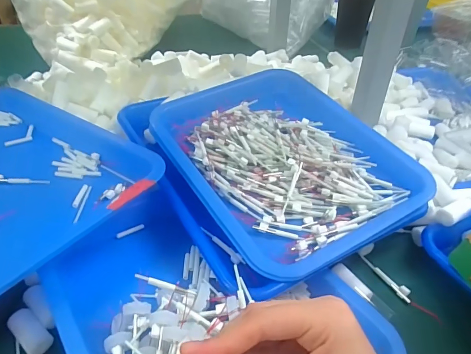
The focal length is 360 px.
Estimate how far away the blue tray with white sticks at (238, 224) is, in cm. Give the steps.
Endpoints: (227, 82), (353, 253)
Actual size ≈ 24.5 cm
Apparent size = √((353 - 227)² + (253 - 82)²) = 212 px
Distance from the camera = focal length · actual size / apparent size = 360 · 24.5 / 212 = 41.6 cm
